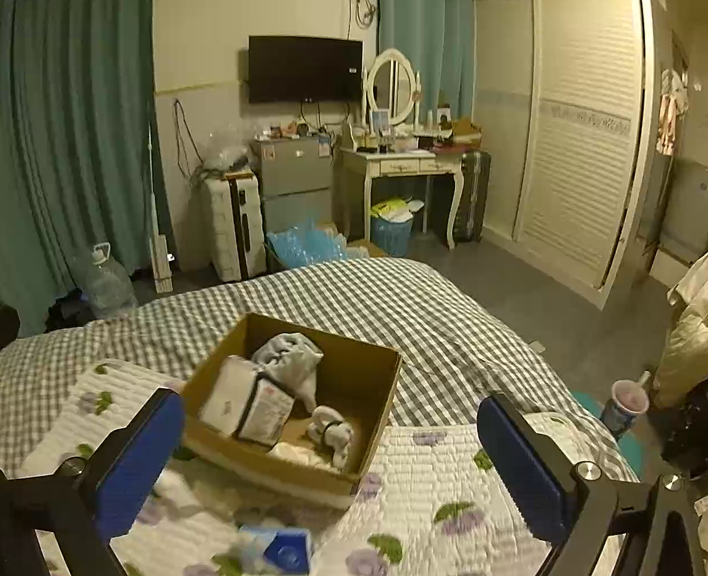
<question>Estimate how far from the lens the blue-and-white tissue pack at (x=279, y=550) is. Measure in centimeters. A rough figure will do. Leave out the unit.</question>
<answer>27</answer>
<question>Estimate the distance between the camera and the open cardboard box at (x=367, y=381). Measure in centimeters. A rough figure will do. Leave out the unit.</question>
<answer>46</answer>
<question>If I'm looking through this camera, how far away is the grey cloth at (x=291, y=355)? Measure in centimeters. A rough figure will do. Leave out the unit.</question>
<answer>40</answer>
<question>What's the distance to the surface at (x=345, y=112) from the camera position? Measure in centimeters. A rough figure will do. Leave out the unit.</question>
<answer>208</answer>
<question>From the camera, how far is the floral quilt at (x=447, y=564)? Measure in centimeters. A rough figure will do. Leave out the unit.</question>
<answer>27</answer>
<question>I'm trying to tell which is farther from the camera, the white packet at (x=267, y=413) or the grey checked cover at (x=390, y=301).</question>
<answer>grey checked cover</answer>
